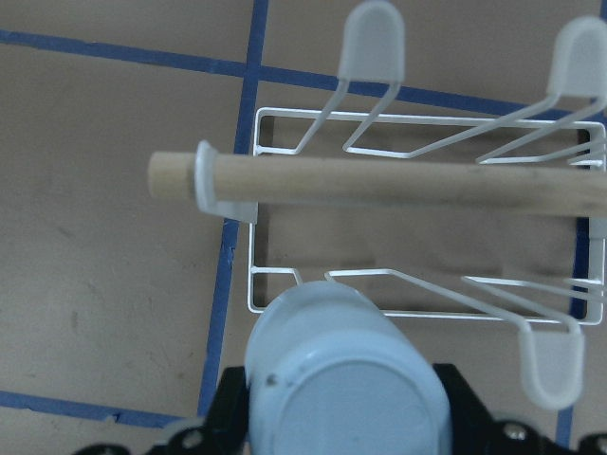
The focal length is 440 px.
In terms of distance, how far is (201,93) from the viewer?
0.970 feet

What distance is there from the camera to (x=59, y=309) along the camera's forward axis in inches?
11.46

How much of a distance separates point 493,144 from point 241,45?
183mm

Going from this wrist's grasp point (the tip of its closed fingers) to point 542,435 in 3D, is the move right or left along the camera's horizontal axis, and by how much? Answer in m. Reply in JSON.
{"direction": "right", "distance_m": 0.045}

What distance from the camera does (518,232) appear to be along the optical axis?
29.6cm

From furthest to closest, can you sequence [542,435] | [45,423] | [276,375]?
[45,423] > [276,375] > [542,435]

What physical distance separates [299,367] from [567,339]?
8.5 cm

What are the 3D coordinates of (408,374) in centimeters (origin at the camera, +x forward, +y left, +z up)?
(13.2, -3.1, -4.4)

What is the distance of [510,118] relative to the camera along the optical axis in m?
0.295

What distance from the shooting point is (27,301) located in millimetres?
291

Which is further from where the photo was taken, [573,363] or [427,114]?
[427,114]

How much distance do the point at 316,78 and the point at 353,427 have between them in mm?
231

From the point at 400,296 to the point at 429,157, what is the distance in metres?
0.095

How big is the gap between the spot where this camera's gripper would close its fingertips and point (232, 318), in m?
0.145

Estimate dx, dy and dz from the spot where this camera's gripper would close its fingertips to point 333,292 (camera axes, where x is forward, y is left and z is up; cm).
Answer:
(2.2, 0.0, 3.1)

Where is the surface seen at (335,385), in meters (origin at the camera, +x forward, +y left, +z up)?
(0.130, -0.009, -0.047)

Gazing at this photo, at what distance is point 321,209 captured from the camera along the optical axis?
294mm

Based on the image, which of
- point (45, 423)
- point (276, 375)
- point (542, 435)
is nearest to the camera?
point (542, 435)

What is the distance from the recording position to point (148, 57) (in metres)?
0.296

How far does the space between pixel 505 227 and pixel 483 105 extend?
0.083m

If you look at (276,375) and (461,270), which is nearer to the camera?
(276,375)

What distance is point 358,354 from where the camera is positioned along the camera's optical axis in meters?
0.131

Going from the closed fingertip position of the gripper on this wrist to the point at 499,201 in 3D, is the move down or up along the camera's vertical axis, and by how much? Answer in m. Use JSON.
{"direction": "up", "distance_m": 0.065}

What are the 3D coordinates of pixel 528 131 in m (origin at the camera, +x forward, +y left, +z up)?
(0.297, -0.150, 0.065)

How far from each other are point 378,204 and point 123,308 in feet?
0.746

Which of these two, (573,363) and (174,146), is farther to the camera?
(174,146)

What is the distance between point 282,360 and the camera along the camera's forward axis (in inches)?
5.28
